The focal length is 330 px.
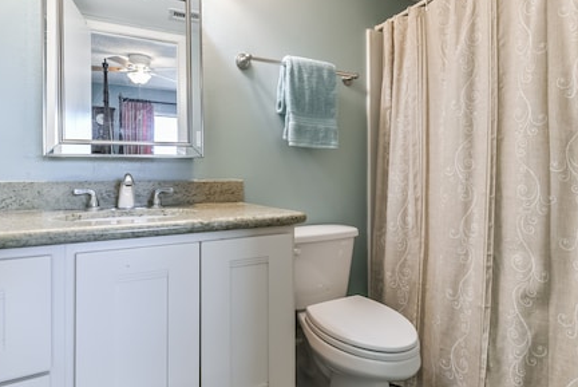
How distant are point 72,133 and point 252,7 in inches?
37.6

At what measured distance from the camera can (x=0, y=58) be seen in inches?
45.4

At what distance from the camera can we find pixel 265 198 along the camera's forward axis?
5.31 ft

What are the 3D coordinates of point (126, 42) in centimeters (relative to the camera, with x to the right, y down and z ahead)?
(-64, -60, 131)

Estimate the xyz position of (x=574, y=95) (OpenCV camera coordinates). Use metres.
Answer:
(0.92, -0.32, 1.02)

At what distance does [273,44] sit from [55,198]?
3.72 ft

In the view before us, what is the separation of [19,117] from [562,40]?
73.8 inches

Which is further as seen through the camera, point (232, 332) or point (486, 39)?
point (486, 39)

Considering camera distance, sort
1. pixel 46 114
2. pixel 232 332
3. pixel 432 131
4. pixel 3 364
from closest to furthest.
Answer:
pixel 3 364 < pixel 232 332 < pixel 46 114 < pixel 432 131

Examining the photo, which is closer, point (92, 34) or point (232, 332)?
point (232, 332)

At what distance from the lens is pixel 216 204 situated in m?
1.48

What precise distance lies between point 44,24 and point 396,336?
65.6 inches

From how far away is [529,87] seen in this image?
44.4 inches

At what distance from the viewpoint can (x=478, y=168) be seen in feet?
4.24

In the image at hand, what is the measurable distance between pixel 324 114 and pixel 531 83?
2.78ft

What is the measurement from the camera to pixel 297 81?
1.57 meters

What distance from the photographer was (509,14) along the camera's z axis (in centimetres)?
120

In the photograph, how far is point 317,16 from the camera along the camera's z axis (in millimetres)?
1719

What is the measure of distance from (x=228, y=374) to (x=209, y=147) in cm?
90

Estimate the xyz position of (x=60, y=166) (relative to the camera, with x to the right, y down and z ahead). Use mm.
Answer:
(-836, -102, 1250)

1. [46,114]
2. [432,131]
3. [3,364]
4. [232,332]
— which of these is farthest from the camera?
[432,131]

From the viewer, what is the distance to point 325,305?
1412 millimetres

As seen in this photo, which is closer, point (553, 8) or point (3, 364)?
point (3, 364)
